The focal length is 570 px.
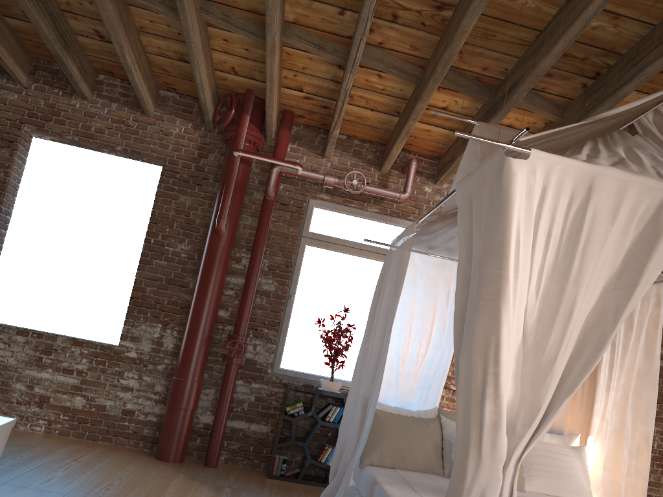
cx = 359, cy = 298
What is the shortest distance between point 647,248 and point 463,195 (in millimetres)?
828

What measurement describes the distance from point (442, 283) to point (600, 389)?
152cm

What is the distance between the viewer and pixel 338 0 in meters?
3.79

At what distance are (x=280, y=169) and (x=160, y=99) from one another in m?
1.44

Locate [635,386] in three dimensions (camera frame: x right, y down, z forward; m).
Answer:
(1.93, 0.62, 4.00)

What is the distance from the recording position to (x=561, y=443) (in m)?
4.42

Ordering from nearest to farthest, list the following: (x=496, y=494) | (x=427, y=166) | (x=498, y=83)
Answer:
(x=496, y=494)
(x=498, y=83)
(x=427, y=166)

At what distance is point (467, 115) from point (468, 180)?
2541 mm

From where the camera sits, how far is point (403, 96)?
482cm

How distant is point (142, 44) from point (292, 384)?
3187mm

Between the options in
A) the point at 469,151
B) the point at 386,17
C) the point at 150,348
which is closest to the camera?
the point at 469,151

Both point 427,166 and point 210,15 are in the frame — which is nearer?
point 210,15

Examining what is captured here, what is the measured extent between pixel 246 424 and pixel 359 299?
1.63m

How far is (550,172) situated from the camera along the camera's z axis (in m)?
2.23

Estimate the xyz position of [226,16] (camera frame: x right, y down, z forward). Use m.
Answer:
(-0.96, -2.02, 4.10)

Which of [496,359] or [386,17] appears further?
[386,17]

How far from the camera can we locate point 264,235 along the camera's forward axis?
17.5 ft

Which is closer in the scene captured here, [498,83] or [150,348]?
[498,83]

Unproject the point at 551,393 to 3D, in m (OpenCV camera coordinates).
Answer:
(0.72, 0.36, 2.15)

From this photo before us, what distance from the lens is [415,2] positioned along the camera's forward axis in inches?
145

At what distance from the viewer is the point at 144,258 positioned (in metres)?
5.38

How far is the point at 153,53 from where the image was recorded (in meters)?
4.89

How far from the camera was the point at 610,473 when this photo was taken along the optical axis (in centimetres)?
404
